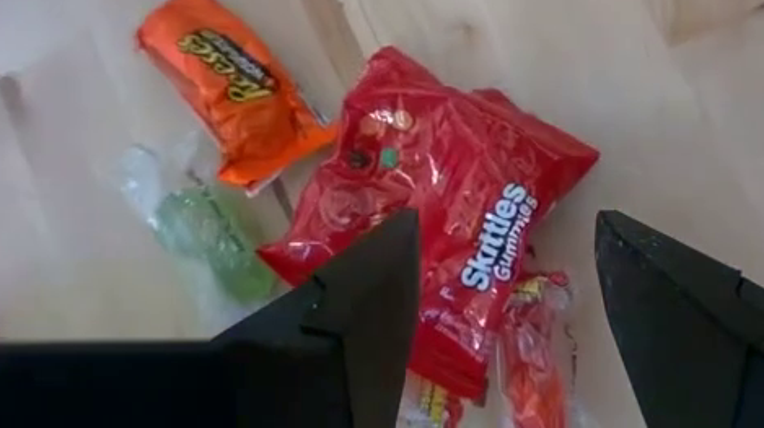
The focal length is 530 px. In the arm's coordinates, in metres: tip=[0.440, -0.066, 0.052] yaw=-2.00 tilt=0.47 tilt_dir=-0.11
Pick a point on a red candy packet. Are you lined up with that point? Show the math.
Red candy packet: at (445, 153)
Where the gripper would land: (519, 223)
Gap right in the image ~ -0.021 m
Gap up in the image ~ 0.019 m
Image right, in the arm's axes = (cos(yaw), sin(yaw)) = (cos(-2.00), sin(-2.00)) = (-0.416, -0.909)
Image up, in the arm's axes = (-sin(yaw), cos(yaw)) = (0.909, -0.416)
Move = gap right * image right + gap up * image up = -0.021 * (-0.416, -0.909) + 0.019 * (0.909, -0.416) = (0.026, 0.011) m
Goal = tip + move = (0.440, -0.066) + (0.026, 0.011) = (0.466, -0.055) m
Distance to move = sqrt(0.026**2 + 0.011**2) = 0.028 m
Lined up (within 0.02 m)? 0.028 >= 0.02, so no
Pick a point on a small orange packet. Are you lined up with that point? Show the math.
Small orange packet: at (220, 67)
Where the gripper would land: (519, 223)
Gap right in the image ~ -0.094 m
Gap up in the image ~ 0.047 m
Image right, in the arm's axes = (cos(yaw), sin(yaw)) = (cos(-2.00), sin(-2.00)) = (-0.416, -0.909)
Image up, in the arm's axes = (-sin(yaw), cos(yaw)) = (0.909, -0.416)
Move = gap right * image right + gap up * image up = -0.094 * (-0.416, -0.909) + 0.047 * (0.909, -0.416) = (0.082, 0.066) m
Goal = tip + move = (0.440, -0.066) + (0.082, 0.066) = (0.522, 0.000) m
Distance to move = sqrt(0.082**2 + 0.066**2) = 0.105 m
Lined up (within 0.02 m)? 0.105 >= 0.02, so no
